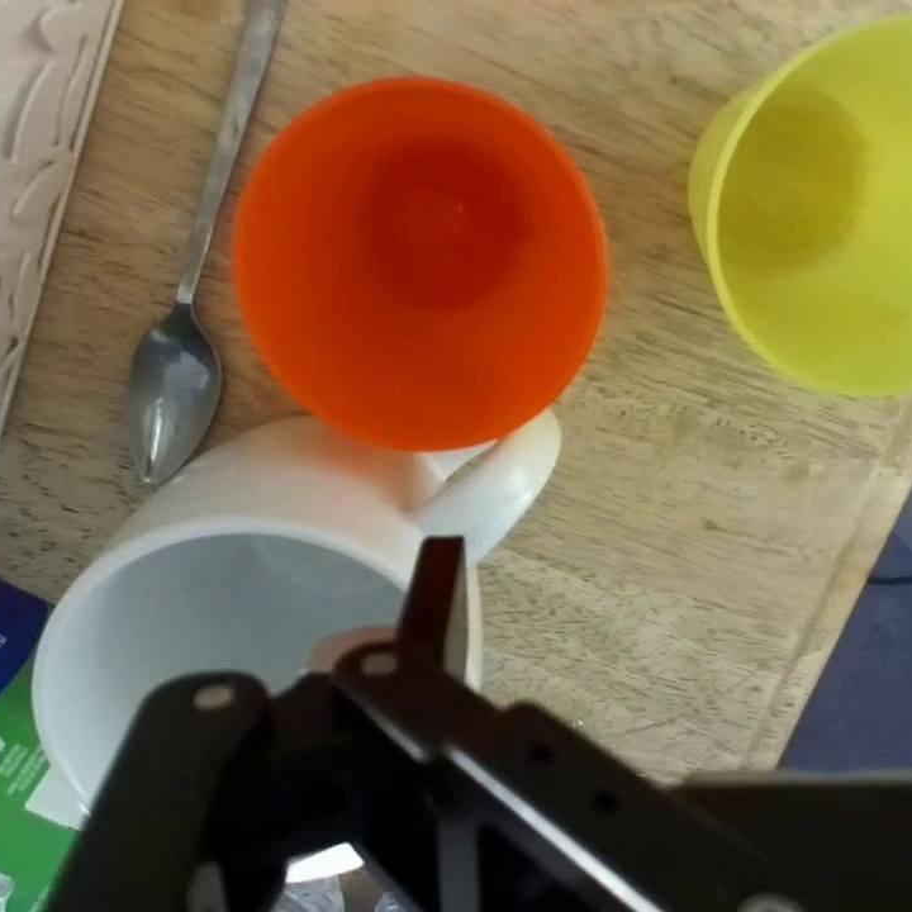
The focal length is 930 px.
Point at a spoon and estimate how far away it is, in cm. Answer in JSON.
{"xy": [171, 403], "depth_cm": 27.3}
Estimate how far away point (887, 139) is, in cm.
24.4
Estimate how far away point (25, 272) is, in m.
0.250
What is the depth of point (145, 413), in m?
0.275
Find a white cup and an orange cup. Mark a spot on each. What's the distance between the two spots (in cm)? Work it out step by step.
White cup: pixel (256, 565), depth ≈ 29.6 cm
Orange cup: pixel (418, 267), depth ≈ 26.9 cm
Gap in the image plane ≈ 10.5 cm
Depth gap = 29.6 − 26.9 = 2.7 cm
Distance = √(gap in the image plane² + depth gap²) = √(10.5² + 2.7²) = 10.8 cm
